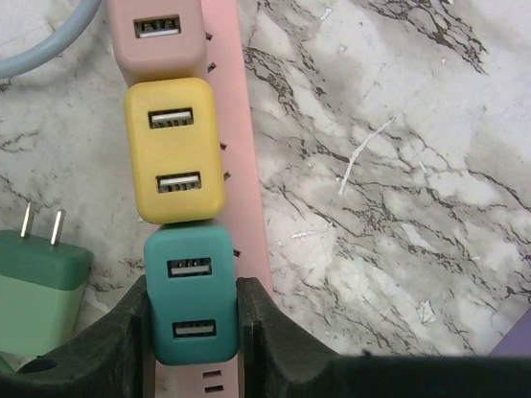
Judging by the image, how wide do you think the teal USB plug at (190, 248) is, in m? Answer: Around 0.025 m.
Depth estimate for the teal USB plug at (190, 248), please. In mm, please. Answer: Around 116 mm.
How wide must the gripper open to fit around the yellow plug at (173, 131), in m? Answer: Around 0.024 m.
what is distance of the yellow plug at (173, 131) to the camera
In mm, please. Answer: Around 113 mm.
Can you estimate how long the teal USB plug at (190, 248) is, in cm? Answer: Around 4.1 cm.
